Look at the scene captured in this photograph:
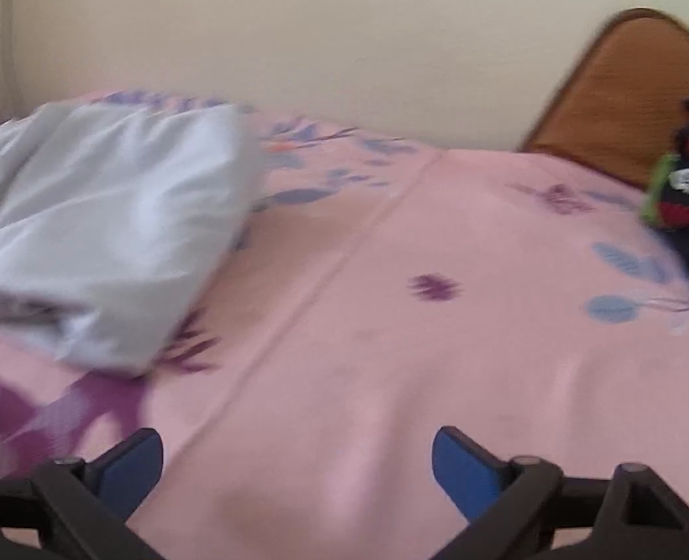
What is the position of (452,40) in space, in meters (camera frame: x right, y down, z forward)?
(0.114, -0.245, 0.453)

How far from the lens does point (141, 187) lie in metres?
0.28

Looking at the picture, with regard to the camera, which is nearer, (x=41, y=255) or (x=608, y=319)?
(x=41, y=255)

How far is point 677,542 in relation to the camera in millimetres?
54

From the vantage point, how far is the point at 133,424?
17.1 centimetres

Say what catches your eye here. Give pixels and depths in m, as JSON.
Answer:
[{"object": "brown headboard", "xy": [625, 92], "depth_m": 0.397}]

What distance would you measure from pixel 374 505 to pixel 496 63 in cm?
44.4

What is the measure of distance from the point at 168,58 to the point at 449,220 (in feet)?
1.45

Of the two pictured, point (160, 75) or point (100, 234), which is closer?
point (100, 234)

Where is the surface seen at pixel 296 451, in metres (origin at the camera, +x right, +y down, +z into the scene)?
(-0.017, 0.061, 0.168)

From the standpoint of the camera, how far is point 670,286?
0.28 meters

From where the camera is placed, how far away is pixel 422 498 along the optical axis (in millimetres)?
155

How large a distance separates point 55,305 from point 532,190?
36.3 centimetres

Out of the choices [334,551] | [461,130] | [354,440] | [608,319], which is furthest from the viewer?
[461,130]

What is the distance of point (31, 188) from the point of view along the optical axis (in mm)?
261

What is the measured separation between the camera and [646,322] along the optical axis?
0.25 metres

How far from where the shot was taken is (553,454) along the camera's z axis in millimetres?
173

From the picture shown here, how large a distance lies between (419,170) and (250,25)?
0.27 meters
